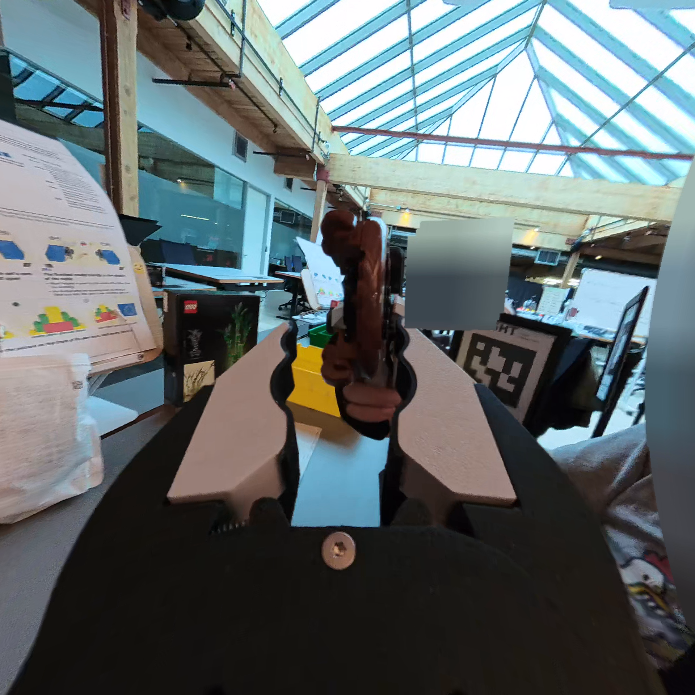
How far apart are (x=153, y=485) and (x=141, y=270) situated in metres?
0.659

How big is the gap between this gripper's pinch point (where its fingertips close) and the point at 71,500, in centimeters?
49.8

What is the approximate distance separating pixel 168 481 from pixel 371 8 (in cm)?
660.5

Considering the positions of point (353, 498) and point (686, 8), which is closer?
point (353, 498)

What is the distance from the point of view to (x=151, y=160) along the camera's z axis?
14.118 feet

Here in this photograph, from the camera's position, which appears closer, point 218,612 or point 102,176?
point 218,612

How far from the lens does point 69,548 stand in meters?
0.338

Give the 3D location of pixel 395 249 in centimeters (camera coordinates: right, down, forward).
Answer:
(4.9, -10.1, 30.1)

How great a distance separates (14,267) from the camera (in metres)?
0.404

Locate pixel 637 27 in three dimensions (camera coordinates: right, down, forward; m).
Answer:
(3.870, -4.276, 3.894)

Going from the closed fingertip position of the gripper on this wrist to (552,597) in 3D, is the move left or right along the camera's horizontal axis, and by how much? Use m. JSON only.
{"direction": "right", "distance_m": 0.034}

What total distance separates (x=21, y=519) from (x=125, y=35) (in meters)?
3.710

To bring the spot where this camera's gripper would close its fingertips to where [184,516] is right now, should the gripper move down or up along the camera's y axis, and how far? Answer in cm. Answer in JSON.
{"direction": "down", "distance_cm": 4.8}

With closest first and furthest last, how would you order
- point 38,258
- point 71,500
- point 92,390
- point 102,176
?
point 71,500, point 38,258, point 92,390, point 102,176

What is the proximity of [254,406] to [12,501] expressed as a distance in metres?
0.475

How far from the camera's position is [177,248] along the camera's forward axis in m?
3.300

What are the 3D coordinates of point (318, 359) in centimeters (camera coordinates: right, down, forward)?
(-9.3, 3.8, 93.0)

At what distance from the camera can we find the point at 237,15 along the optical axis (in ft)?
11.183

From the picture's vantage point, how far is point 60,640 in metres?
0.044

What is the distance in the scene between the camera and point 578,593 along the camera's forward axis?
4.8 centimetres

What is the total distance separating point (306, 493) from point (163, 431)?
45.8 cm

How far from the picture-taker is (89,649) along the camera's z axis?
4.0cm

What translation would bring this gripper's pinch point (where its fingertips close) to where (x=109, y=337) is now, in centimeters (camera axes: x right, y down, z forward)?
(-41.3, -0.4, 35.4)

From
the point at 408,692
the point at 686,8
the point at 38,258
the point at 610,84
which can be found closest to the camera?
the point at 408,692

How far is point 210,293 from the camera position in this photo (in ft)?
1.986

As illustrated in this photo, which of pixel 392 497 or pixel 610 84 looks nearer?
pixel 392 497

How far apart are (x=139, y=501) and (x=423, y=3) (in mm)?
6767
